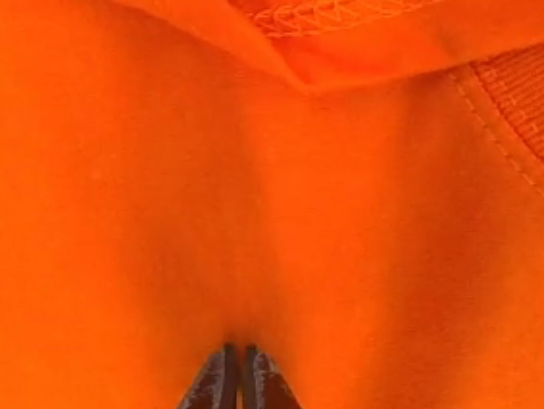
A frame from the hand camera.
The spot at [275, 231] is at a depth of 146 millimeters.
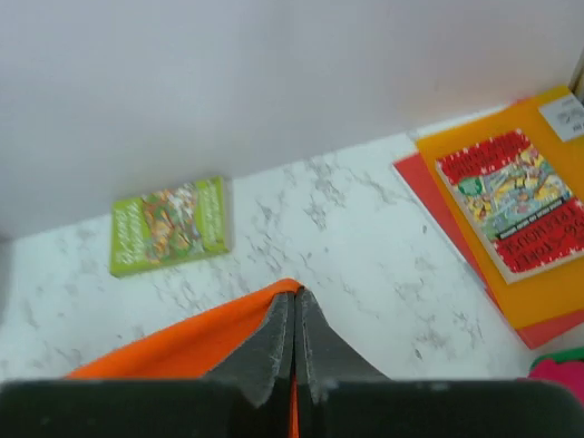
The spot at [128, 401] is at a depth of 32 millimeters.
